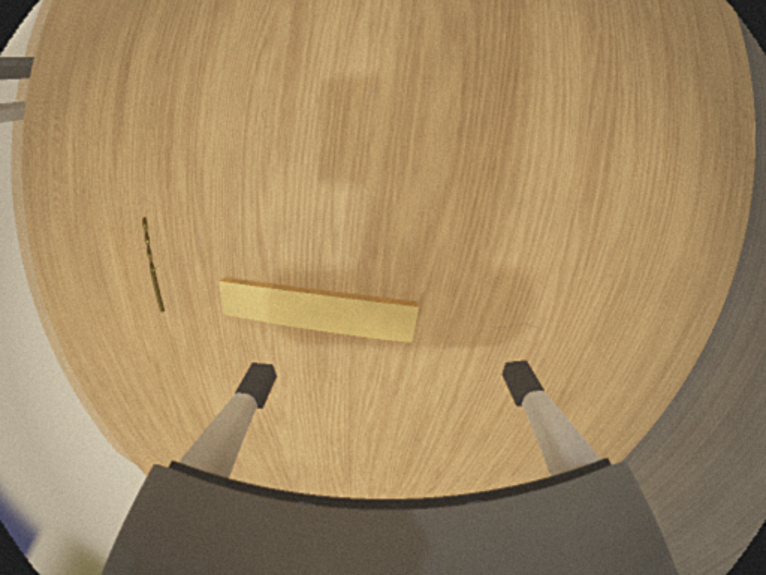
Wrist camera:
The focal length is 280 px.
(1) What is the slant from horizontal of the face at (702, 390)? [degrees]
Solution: 90 deg
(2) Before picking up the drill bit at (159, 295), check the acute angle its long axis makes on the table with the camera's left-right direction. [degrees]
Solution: 86 deg
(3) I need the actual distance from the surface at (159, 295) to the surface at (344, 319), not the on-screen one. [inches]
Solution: 5.0 in
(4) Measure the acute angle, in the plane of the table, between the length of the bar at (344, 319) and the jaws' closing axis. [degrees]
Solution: 7 deg
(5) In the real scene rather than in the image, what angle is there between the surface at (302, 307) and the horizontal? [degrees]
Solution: 0 deg
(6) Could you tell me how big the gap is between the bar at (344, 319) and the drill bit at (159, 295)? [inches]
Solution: 2.3 in
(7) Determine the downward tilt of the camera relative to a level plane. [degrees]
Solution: 66 deg
